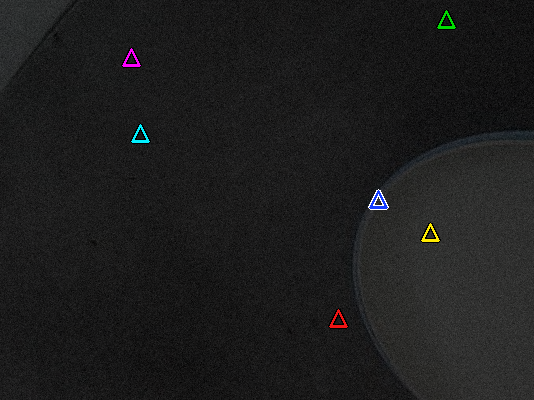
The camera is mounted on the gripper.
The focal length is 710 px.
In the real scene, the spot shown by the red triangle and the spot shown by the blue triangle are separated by 4.5 in, point to point.
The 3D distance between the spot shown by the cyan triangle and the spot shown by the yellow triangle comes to 7.9 in.
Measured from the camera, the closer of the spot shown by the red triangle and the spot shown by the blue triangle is the spot shown by the blue triangle.
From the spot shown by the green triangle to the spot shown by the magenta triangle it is 8.0 in.
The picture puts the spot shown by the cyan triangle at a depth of 18.7 in.
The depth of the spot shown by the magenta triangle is 17.6 in.
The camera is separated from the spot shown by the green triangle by 13.3 in.
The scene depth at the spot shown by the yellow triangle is 15.5 in.
